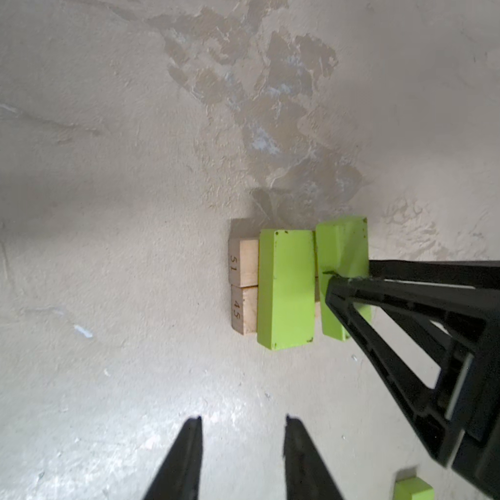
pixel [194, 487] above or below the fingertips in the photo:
below
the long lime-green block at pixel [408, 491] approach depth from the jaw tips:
3 inches
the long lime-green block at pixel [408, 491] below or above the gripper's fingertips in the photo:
below
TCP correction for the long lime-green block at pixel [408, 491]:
right by 5 inches, then down by 8 inches
